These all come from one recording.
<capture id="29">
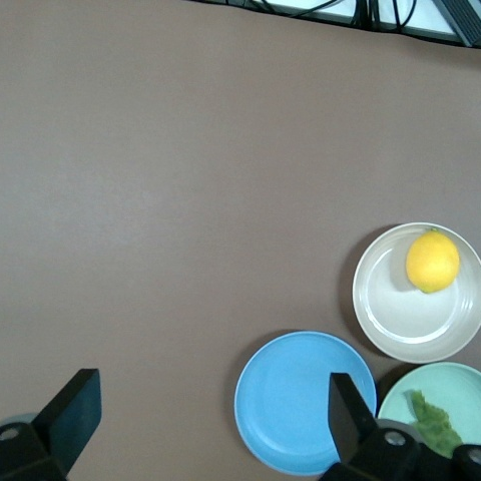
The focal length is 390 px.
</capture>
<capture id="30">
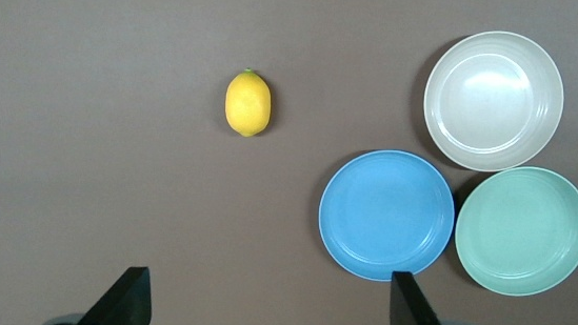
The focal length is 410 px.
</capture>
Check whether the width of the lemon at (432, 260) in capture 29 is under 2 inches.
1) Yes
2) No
2)
